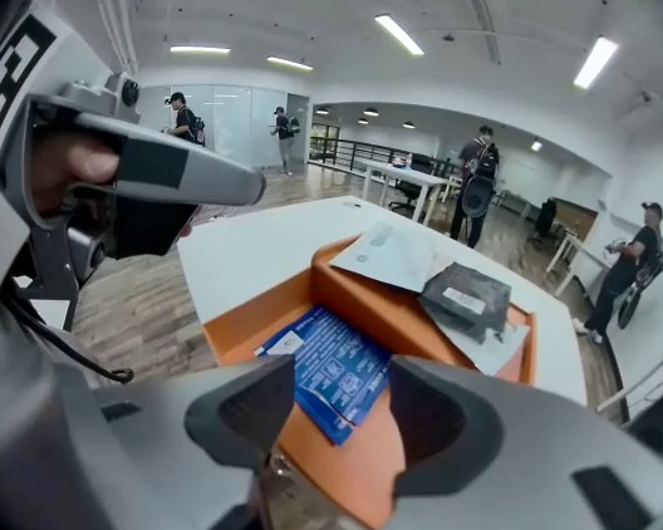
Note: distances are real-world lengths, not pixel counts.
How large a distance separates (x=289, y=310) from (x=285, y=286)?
3.5 centimetres

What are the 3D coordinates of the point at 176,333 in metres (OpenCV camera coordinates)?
(-0.919, 0.403, 0.918)

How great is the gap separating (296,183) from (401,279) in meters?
4.028

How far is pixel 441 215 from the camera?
10.302ft

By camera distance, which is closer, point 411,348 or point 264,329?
point 411,348

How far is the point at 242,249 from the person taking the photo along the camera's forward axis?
33.7 centimetres

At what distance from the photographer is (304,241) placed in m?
0.384

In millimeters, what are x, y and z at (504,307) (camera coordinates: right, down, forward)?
(153, 38, 130)

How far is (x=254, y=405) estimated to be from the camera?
69 millimetres

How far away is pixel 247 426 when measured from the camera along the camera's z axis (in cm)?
6.3

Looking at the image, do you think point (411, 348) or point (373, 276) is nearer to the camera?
point (411, 348)

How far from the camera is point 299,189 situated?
11.393 feet

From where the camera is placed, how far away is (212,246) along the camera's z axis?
0.334m

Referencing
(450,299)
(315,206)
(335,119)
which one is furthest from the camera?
(335,119)

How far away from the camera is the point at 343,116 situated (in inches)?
191.18

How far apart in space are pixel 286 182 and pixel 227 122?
98.61 inches

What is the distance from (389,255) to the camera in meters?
0.202

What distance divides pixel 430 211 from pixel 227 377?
264.6 centimetres

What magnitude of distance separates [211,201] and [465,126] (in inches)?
205.69

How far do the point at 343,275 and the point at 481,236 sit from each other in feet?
11.660

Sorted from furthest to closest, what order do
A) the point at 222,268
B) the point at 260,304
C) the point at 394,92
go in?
1. the point at 394,92
2. the point at 222,268
3. the point at 260,304

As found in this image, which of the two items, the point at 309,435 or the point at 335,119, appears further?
the point at 335,119

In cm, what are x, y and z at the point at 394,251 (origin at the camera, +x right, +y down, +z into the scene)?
(7.2, -1.5, 20.7)
